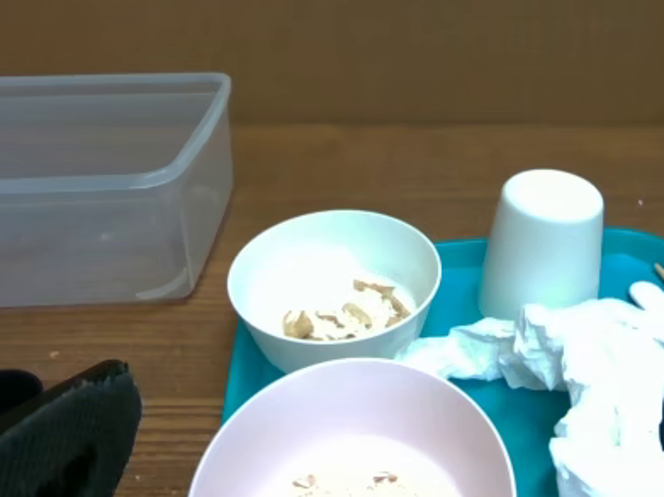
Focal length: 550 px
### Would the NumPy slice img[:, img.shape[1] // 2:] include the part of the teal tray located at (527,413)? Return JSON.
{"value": "yes"}

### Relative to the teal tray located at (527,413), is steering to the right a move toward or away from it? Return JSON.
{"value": "toward"}

